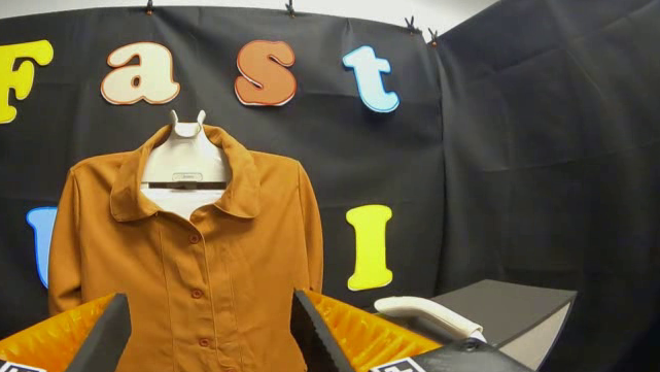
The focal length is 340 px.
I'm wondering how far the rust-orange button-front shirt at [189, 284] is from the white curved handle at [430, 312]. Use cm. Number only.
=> 42.0
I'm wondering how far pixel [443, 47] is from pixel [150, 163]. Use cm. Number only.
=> 134.5
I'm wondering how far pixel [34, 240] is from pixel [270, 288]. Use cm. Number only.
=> 70.0
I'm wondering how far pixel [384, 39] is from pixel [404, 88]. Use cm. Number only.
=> 24.7
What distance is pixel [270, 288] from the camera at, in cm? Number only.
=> 49.2
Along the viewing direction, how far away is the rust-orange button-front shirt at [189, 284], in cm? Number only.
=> 43.8
